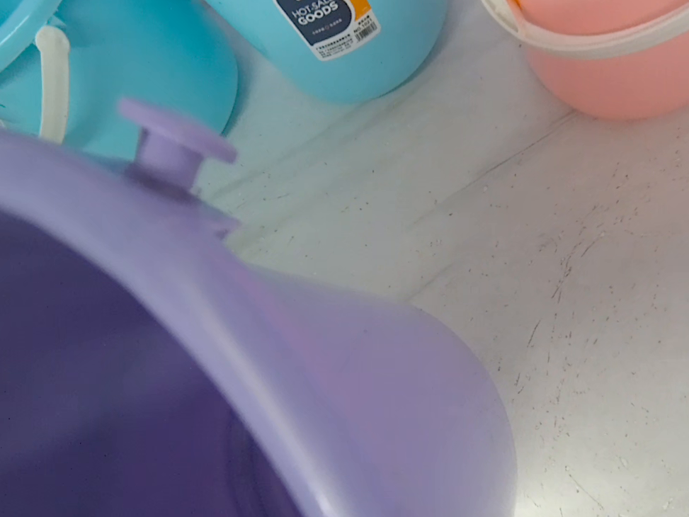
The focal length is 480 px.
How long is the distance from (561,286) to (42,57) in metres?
0.39

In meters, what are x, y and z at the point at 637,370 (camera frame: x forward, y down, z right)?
(0.276, 0.068, 0.193)

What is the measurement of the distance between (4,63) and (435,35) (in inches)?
12.16

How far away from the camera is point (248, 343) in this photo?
66 mm

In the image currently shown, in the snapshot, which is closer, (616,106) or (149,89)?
(616,106)

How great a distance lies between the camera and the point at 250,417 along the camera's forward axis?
64 mm

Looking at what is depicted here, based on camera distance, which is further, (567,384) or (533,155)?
(533,155)

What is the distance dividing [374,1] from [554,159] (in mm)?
170

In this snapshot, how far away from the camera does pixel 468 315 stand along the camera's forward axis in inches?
13.68

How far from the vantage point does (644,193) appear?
0.31 m

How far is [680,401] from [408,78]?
33.3 centimetres

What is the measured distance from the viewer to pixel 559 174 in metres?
0.34

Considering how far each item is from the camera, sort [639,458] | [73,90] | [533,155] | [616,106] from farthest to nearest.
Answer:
[73,90] > [533,155] > [616,106] > [639,458]

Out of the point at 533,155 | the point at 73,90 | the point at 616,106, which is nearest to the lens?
the point at 616,106

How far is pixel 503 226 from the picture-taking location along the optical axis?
354 mm

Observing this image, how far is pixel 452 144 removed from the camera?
0.40 meters

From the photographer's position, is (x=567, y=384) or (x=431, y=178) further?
(x=431, y=178)

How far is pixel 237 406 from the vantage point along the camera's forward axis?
65mm

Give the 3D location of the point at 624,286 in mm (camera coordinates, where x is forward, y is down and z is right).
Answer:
(296, 17, 194)

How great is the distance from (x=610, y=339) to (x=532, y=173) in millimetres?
134

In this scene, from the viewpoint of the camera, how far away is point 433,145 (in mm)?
408

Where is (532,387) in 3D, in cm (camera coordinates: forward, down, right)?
(30.8, 8.4, 13.1)

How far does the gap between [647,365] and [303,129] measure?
14.13 inches
